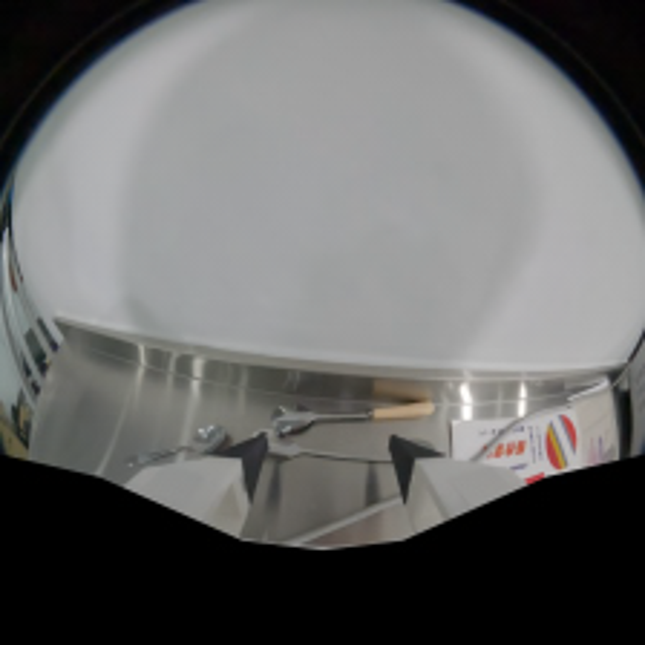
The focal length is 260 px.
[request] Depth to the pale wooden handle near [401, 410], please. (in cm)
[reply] approx. 20.3 centimeters
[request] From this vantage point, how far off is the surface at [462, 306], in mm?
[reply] approx. 155 millimeters
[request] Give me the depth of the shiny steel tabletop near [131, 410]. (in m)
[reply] approx. 0.191 meters
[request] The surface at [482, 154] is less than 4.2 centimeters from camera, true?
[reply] nope
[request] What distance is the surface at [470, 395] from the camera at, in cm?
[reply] approx. 20.3 centimeters
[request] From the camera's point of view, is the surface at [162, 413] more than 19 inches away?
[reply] nope
